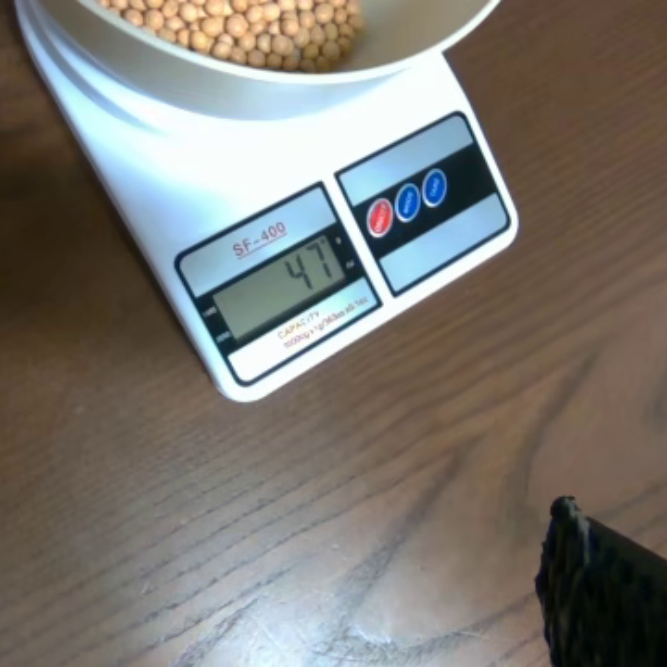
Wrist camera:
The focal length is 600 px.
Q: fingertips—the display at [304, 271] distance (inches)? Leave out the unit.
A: 5.9
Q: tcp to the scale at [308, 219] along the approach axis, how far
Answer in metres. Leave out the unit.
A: 0.157
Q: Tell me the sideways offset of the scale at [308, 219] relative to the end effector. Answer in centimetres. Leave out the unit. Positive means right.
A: 1.8
